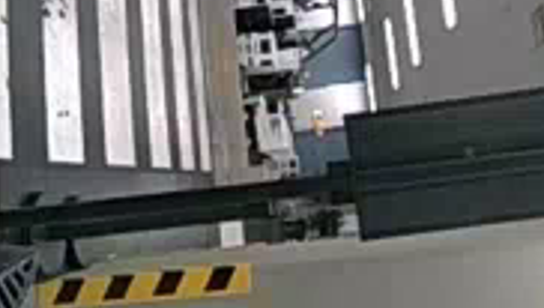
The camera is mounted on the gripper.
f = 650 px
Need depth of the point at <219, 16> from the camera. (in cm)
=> ~728.8 centimetres
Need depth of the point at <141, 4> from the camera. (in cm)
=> ~435.2 centimetres
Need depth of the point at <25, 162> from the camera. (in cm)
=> ~245.7 centimetres
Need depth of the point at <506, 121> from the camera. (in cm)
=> ~172.7 centimetres
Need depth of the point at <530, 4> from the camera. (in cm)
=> ~442.1 centimetres
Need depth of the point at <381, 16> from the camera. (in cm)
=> ~753.9 centimetres
